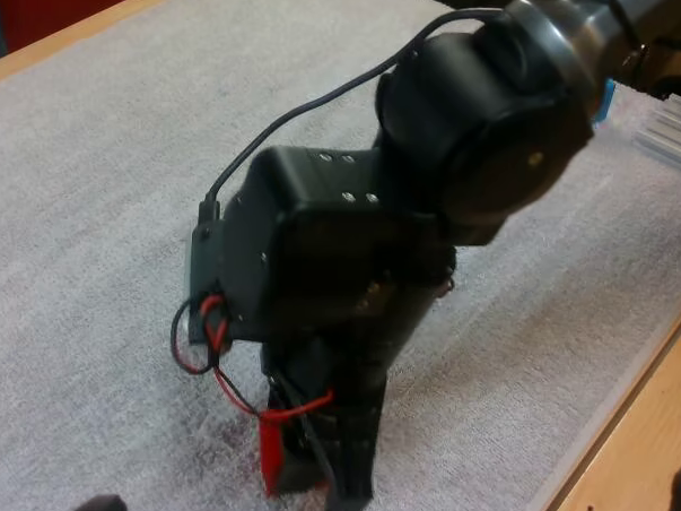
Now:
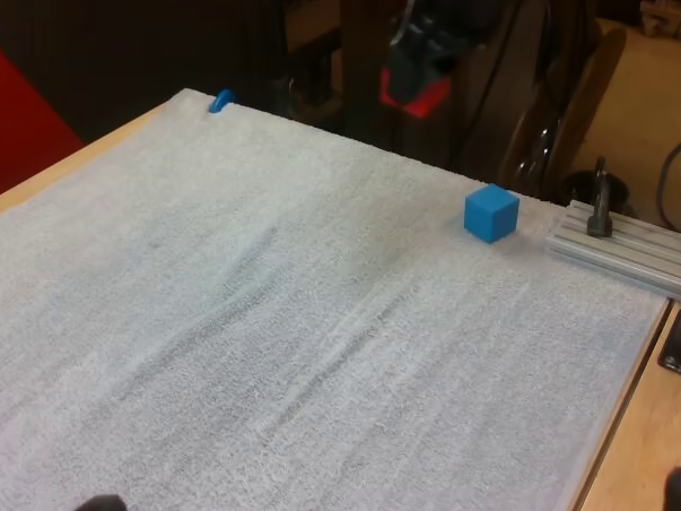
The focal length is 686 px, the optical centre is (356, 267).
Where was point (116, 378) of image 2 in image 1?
[178, 220]
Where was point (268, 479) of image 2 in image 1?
hidden
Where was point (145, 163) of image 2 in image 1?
[220, 6]
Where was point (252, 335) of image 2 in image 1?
hidden
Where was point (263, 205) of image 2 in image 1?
[338, 64]
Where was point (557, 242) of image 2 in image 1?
[649, 136]
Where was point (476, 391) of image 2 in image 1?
[537, 279]
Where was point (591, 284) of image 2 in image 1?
[678, 185]
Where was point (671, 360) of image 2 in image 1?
out of view
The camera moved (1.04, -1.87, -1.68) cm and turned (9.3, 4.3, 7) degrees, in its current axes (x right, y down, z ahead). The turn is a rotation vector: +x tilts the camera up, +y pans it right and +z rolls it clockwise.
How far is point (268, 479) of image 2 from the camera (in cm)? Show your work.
In image 1: hidden, so can't triangulate
Estimated depth ≈ 51.9 cm
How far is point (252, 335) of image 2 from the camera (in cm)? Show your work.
In image 1: hidden, so can't triangulate
Estimated depth ≈ 63.6 cm
